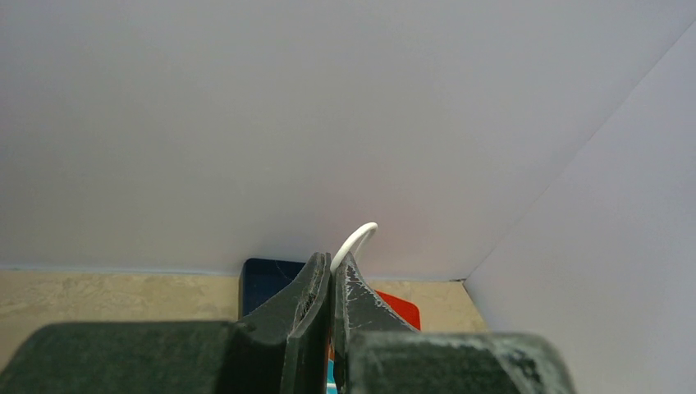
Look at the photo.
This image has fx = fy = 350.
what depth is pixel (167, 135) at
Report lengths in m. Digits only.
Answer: 0.534
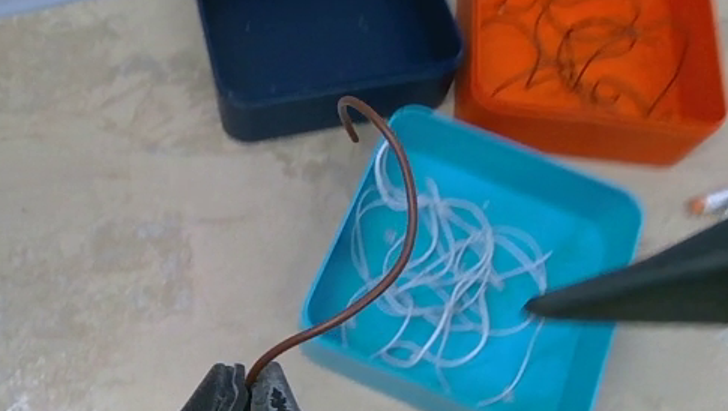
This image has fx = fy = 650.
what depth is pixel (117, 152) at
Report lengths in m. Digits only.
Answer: 0.487
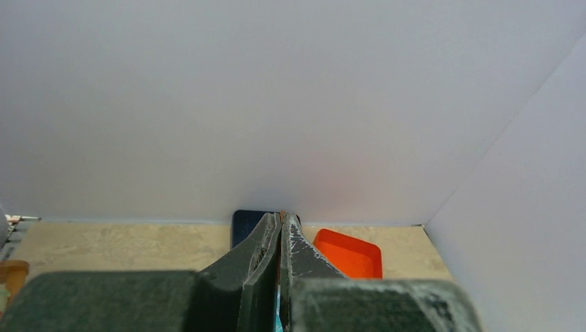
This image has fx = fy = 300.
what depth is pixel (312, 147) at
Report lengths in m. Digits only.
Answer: 0.711
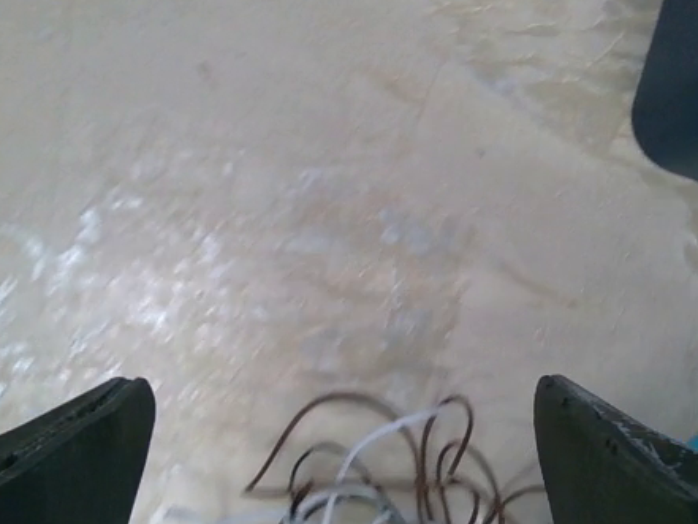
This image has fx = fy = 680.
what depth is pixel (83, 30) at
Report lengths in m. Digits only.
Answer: 0.253
